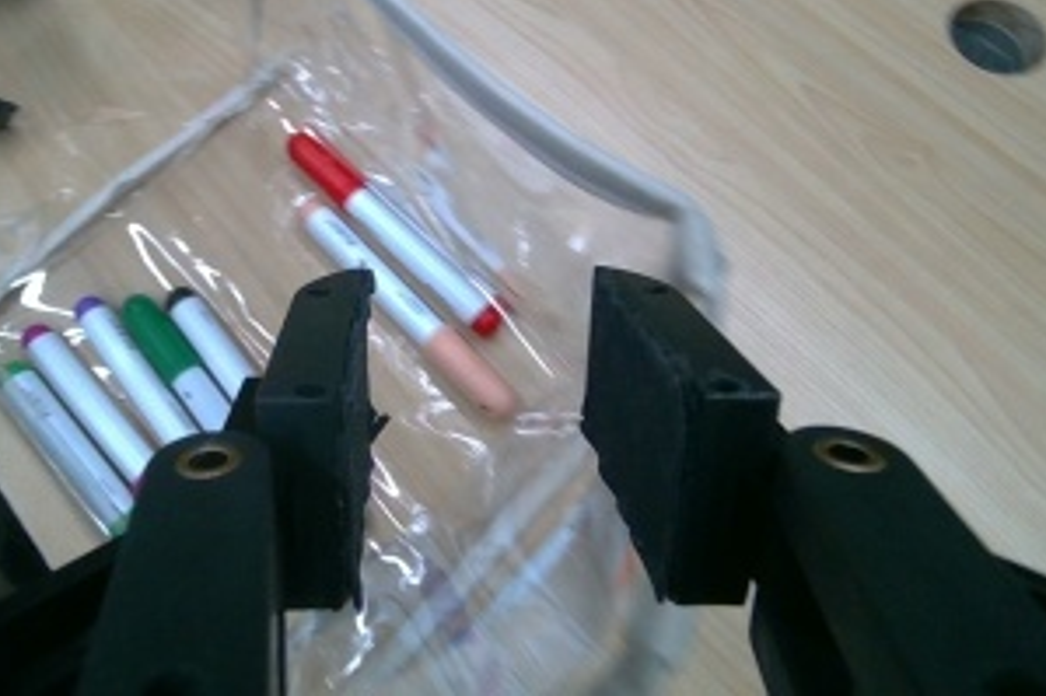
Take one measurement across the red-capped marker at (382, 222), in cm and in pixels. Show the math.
Physical size: about 13.6 cm
Edge pixels: (292, 134), (495, 331)
Size in pixels = sqrt((495 - 292)^2 + (331 - 134)^2) = 283 px
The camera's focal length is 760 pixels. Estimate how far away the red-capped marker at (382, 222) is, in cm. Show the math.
Depth = focal length * physical size / size in pixels = 760 * 13.6 / 283 = 36.5 cm
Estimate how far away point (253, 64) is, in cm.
39.8
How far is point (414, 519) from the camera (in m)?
0.31
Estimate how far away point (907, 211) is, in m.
0.36
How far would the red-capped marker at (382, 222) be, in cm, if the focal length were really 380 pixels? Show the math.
Depth = focal length * physical size / size in pixels = 380 * 13.6 / 283 = 18.3 cm
